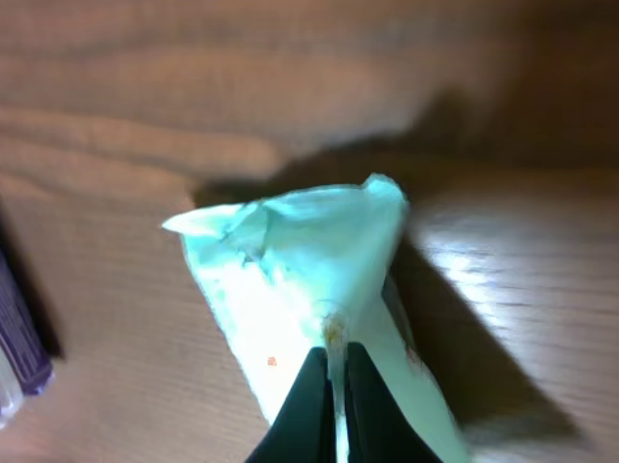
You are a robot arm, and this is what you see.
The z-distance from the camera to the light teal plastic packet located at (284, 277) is 107 millimetres.
